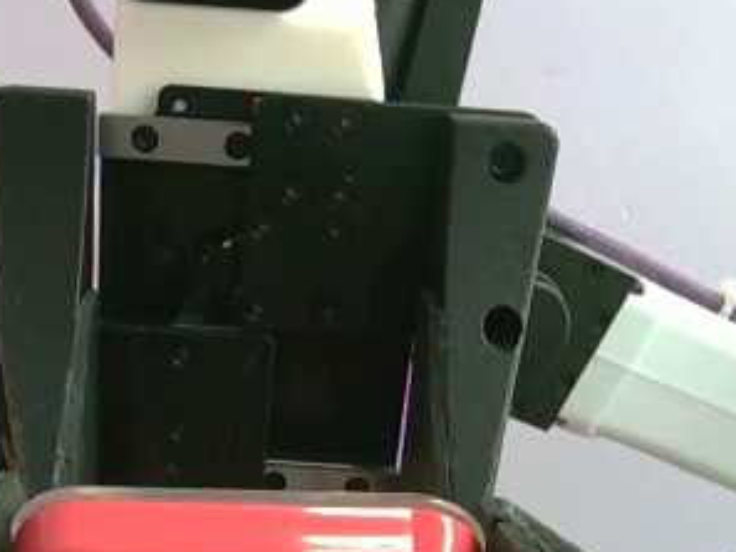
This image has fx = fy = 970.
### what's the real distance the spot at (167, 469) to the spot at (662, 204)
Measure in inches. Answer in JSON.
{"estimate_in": 22.2}

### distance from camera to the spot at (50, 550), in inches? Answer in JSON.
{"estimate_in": 4.5}

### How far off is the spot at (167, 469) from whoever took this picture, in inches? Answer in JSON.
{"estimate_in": 8.4}

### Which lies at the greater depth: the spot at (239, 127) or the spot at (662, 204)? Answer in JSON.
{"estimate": "spot at (662, 204)"}

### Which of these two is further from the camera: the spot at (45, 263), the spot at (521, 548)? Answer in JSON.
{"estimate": "spot at (45, 263)"}

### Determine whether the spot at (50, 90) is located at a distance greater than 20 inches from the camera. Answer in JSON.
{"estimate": false}

